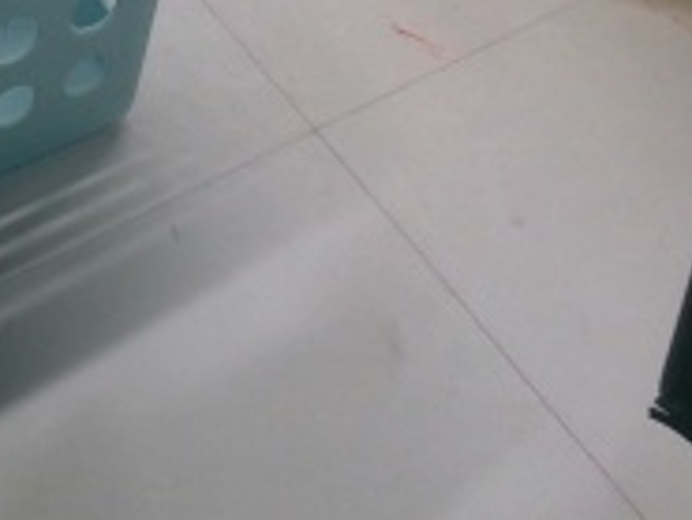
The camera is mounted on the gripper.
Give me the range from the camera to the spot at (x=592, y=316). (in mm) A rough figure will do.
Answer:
It's about 178 millimetres away.
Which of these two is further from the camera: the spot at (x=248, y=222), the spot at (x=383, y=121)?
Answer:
The spot at (x=383, y=121), I'd say.
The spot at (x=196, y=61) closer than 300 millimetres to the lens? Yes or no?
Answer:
Yes
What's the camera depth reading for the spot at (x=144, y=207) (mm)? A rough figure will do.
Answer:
That's 157 millimetres.
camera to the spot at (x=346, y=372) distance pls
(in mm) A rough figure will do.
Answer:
153 millimetres.
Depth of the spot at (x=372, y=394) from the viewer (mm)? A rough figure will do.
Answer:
The spot at (x=372, y=394) sits about 152 millimetres away.
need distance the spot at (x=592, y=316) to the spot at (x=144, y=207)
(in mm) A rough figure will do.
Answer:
My estimate is 95 millimetres.
